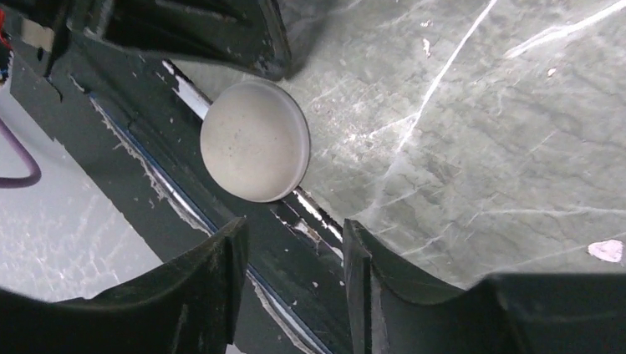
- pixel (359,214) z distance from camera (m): 0.177
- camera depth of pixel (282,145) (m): 0.178
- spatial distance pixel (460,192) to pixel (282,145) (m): 0.084
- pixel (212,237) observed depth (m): 0.119
